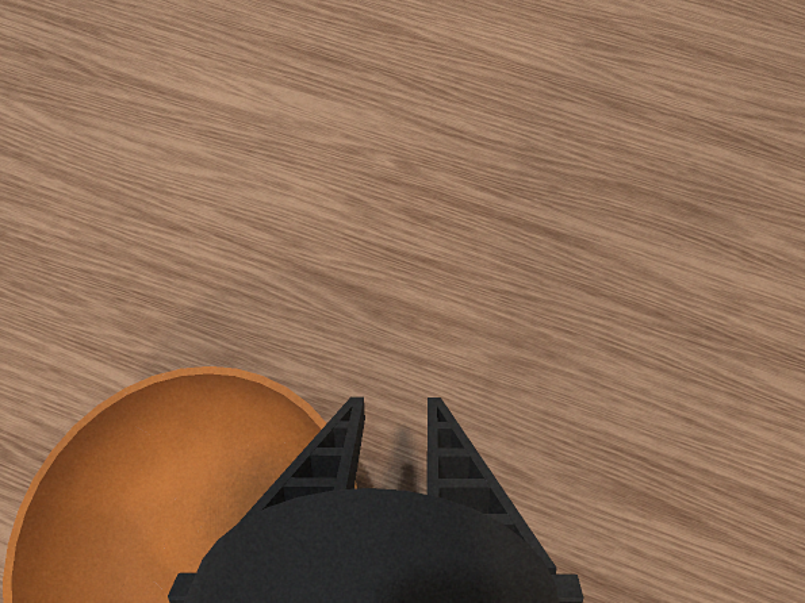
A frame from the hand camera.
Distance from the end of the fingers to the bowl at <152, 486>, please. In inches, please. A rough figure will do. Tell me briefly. Looks like 5 in.
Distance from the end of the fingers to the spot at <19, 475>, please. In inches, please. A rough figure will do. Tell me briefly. Looks like 7 in.
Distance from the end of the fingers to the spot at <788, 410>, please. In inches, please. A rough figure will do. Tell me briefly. Looks like 7 in.
